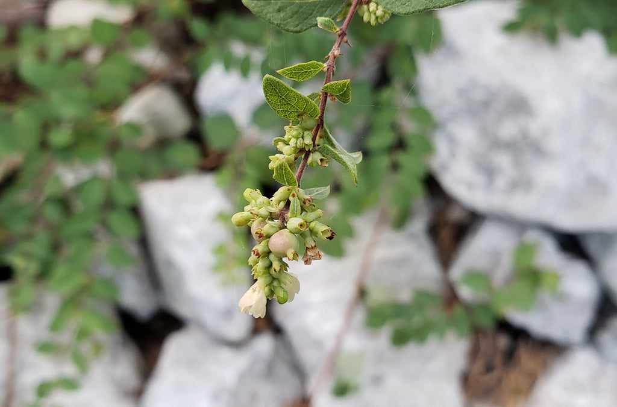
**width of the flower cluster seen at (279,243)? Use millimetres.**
Approximately 22 millimetres.

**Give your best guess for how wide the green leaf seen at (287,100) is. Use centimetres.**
My estimate is 0.7 centimetres.

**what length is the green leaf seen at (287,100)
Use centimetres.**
Around 1.5 centimetres, longest side.

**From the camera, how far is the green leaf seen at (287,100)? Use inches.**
It's roughly 5.6 inches from the lens.

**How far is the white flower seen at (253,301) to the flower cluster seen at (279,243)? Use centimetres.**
They're about 1.9 centimetres apart.

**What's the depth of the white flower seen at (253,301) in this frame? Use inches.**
It's roughly 5.8 inches from the lens.

